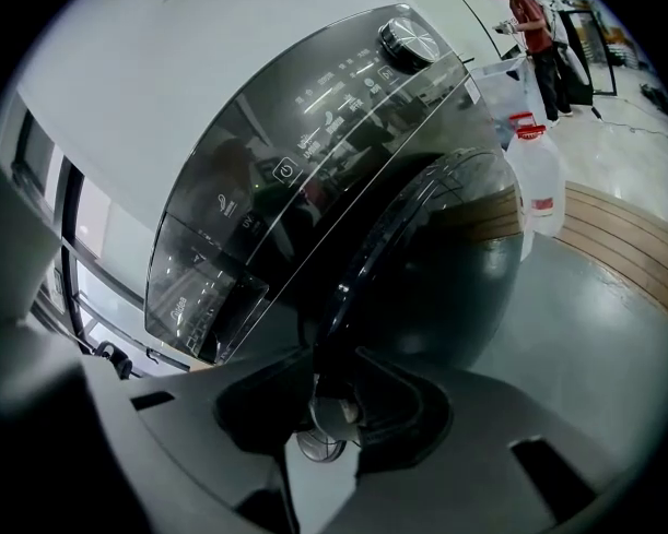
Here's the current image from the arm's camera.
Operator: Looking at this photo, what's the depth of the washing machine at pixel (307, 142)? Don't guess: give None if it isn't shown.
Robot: 10.7 cm
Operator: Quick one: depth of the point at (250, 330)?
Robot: 17.4 cm
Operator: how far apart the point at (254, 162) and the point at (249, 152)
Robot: 0.8 cm
